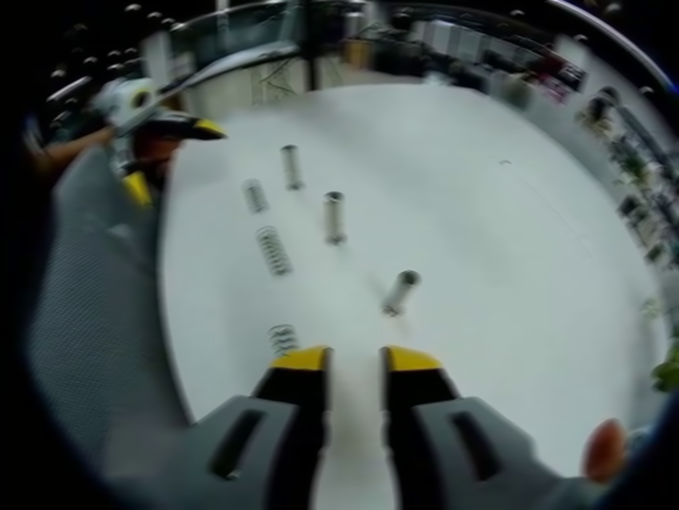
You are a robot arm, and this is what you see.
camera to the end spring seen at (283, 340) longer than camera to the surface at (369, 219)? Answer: No
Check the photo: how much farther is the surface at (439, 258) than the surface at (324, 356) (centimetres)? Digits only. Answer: 12
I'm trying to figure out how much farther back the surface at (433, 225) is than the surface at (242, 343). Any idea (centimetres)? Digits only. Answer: 8
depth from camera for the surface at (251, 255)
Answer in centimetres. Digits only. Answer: 21
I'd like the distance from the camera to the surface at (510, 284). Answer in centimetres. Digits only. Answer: 20
